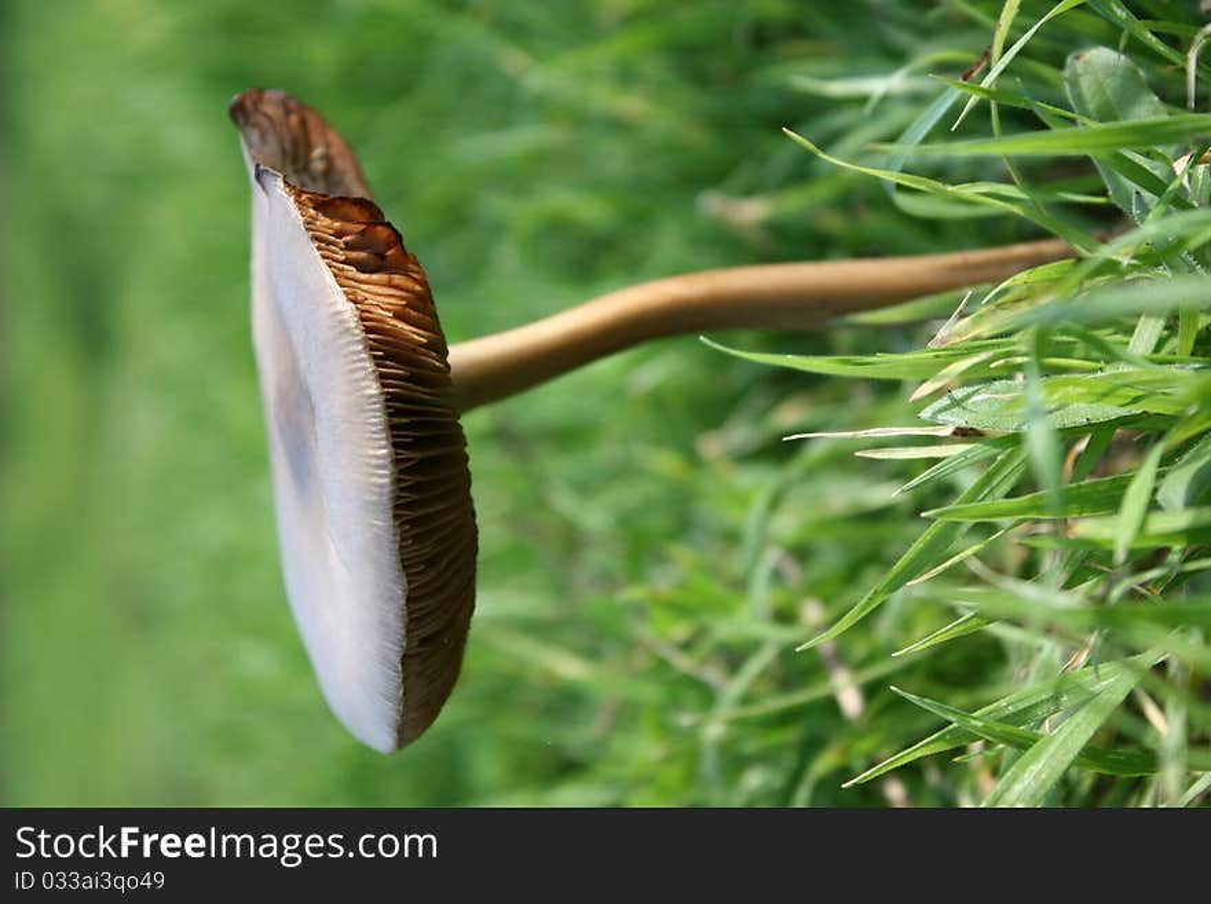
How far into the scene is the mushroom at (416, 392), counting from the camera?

Somewhere near 7.6 inches.

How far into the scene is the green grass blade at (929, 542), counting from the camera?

Somewhere near 7.8 inches.

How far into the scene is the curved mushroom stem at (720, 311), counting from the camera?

Somewhere near 9.0 inches.

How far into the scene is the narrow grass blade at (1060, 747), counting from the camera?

Somewhere near 7.7 inches.

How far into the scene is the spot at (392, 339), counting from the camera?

Somewhere near 7.5 inches.

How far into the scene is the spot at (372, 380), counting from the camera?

Somewhere near 7.4 inches.

